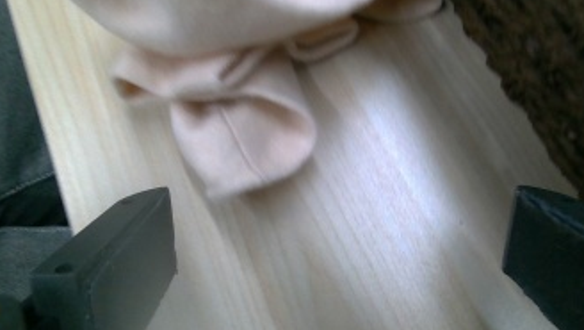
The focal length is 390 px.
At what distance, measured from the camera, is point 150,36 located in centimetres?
10.2

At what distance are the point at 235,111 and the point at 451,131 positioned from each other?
0.233ft

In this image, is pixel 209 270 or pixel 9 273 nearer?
pixel 209 270

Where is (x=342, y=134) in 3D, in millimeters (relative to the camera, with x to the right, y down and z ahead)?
(17, -10, 133)

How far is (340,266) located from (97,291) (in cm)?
7.5

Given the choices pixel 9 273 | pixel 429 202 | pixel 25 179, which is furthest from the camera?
pixel 25 179

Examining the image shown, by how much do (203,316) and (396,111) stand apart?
92 mm

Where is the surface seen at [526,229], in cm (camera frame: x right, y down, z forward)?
(5.0, 1.4, 8.0)

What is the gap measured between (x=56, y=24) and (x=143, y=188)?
3.33 inches

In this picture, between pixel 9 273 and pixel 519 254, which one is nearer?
pixel 519 254

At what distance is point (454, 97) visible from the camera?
13.2 cm

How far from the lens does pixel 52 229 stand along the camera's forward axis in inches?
10.64

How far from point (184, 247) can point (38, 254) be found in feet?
0.613

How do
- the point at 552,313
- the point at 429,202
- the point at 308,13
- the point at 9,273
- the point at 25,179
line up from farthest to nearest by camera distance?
the point at 25,179
the point at 9,273
the point at 429,202
the point at 308,13
the point at 552,313

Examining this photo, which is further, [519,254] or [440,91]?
[440,91]

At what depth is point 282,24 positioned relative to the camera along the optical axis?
3.89 inches

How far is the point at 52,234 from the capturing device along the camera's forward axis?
265mm

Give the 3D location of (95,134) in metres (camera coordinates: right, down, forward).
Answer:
(-0.073, -0.011, 0.145)

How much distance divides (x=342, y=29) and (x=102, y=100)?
9.4 cm

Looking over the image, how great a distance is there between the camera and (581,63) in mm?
96

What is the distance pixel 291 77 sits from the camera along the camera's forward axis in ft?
0.397

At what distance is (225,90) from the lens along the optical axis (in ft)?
0.358

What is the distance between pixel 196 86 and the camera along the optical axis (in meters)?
0.109
